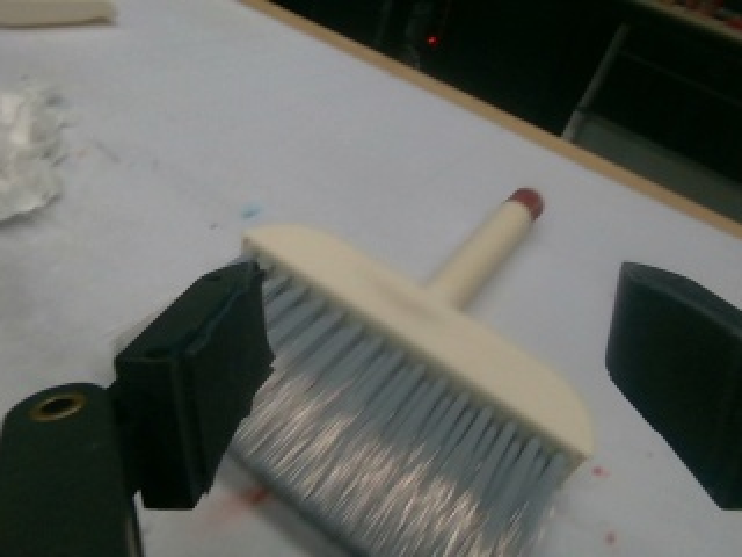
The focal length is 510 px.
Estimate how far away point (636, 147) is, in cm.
155.3
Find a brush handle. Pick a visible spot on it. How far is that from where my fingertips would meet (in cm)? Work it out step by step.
Where the fingertips would meet: at (437, 307), depth ≈ 11.2 cm
Brush handle: at (485, 249), depth ≈ 27.5 cm
Forward = object depth - fingertip depth = 27.5 - 11.2 = 16.3 cm
Right of the fingertips ≈ 3.9 cm
Down from the fingertips ≈ -2.2 cm
Straight-line distance = √(forward² + right² + down²) = √(16.3² + 3.9² + (-2.2)²) = 16.9 cm
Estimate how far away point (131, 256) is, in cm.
21.7
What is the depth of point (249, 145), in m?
0.31
